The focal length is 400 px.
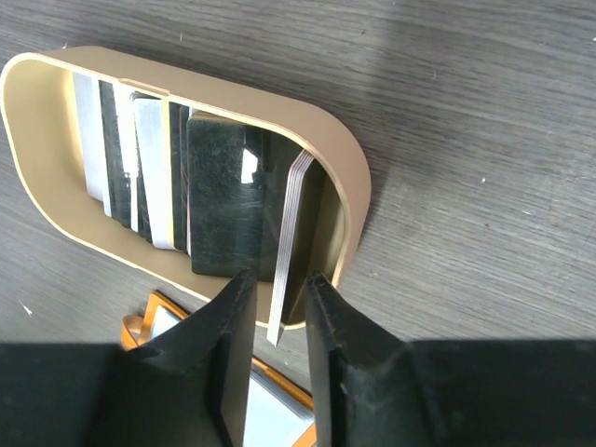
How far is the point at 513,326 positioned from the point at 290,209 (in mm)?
121

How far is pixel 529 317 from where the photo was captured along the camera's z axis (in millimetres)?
185

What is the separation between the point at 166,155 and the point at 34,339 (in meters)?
0.372

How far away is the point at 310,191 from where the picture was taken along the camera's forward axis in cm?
16.5

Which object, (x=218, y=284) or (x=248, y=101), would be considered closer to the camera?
(x=248, y=101)

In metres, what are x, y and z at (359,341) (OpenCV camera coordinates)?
(0.012, 0.023, 0.080)

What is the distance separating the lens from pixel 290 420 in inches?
11.12

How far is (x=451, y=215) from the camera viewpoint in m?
0.177

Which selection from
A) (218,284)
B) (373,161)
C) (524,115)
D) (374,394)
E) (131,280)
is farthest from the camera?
(131,280)

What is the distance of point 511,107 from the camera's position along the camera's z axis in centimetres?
14.9

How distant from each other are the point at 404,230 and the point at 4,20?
256 millimetres

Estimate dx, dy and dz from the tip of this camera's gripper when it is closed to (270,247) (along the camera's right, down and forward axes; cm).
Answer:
(-0.6, -0.9, 4.0)

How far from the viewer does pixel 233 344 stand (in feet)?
0.300

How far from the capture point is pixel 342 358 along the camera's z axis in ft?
0.219

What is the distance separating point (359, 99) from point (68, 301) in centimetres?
32.5

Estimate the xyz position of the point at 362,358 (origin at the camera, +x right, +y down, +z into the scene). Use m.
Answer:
(0.011, 0.023, 0.068)

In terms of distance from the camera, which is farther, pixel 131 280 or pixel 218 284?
pixel 131 280

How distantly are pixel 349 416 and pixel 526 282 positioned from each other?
0.498 ft

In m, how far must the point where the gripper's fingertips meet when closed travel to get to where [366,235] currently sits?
0.066

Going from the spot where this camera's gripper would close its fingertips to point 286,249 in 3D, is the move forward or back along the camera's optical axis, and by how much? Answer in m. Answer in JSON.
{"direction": "forward", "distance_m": 0.019}

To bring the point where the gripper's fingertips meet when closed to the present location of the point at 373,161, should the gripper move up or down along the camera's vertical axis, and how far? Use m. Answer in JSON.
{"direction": "up", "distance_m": 0.047}

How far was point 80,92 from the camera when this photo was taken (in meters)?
0.205

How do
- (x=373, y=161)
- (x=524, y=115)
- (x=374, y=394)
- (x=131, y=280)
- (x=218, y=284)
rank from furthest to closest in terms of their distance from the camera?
(x=131, y=280), (x=218, y=284), (x=373, y=161), (x=524, y=115), (x=374, y=394)

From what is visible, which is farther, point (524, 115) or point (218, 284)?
point (218, 284)

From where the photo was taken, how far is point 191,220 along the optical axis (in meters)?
0.190

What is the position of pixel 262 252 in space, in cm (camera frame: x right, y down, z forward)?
(-1.7, 1.4, 19.2)
